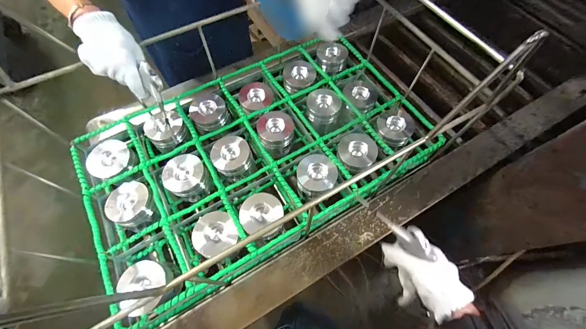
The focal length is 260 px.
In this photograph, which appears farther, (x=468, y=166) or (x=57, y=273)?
(x=57, y=273)

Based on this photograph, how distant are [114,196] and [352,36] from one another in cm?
87.2

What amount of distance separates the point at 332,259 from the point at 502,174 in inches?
21.51

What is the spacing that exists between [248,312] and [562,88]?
1.081m

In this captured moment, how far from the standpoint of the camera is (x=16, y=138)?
1.448 metres

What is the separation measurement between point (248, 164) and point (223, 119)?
155mm

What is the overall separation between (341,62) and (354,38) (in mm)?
213

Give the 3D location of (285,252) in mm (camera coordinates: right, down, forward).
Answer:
(-18, 199, 577)

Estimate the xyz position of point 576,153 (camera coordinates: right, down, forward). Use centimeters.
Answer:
(59.3, -2.2, 53.6)

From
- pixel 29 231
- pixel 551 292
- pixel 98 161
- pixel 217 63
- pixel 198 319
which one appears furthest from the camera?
pixel 29 231

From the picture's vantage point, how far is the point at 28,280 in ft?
3.841

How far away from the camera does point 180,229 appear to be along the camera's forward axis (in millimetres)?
619

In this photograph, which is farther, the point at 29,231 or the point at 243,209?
the point at 29,231

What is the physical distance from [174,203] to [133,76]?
309mm

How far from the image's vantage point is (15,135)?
57.45 inches

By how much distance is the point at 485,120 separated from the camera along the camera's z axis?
0.775 meters

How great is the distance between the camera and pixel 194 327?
0.513 m

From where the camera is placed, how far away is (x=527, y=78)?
83.4 cm

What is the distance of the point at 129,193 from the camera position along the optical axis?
58.7 cm

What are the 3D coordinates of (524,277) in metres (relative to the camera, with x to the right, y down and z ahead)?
(0.908, 0.446, 1.004)

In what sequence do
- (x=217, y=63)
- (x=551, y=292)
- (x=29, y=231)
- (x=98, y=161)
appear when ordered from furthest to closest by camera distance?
(x=29, y=231), (x=551, y=292), (x=217, y=63), (x=98, y=161)

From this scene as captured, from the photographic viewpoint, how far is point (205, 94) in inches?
29.11

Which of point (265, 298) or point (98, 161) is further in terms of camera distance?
point (98, 161)
